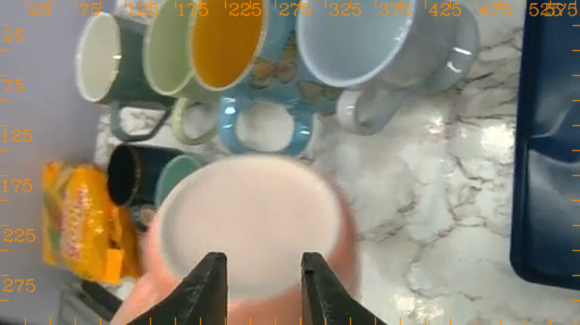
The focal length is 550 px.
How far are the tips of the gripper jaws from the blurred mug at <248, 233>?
58 millimeters
